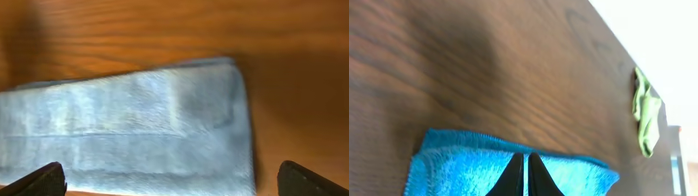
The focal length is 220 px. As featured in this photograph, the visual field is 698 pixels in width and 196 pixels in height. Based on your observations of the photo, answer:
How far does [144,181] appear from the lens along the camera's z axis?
0.20 metres

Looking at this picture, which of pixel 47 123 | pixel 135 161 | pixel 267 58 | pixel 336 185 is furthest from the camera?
pixel 47 123

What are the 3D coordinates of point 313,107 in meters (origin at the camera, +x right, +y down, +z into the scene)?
(0.104, 0.007, 0.167)

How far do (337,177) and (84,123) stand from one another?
9.00 inches

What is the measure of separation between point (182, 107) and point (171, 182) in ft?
0.22

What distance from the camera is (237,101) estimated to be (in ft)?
0.60

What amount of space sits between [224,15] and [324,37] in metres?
0.08

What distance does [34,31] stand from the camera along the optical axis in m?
0.29

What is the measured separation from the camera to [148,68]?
221 millimetres

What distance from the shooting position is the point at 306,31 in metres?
0.18

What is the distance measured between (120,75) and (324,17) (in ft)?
0.61

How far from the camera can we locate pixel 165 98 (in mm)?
201

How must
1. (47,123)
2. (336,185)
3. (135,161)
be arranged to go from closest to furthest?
(336,185) < (135,161) < (47,123)

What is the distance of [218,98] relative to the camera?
18.7 centimetres

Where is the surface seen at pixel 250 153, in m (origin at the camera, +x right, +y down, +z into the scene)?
(0.060, 0.044, 0.175)

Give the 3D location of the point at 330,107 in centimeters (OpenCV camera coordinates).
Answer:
(11.4, 0.7, 16.4)

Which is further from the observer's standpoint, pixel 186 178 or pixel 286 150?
pixel 186 178

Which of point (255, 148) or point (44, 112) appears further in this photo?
point (44, 112)

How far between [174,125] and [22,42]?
0.25 metres

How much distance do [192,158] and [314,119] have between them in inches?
3.91

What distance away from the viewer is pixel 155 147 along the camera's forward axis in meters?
0.20

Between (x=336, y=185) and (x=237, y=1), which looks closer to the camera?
(x=336, y=185)

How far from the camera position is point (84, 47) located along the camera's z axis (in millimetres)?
255
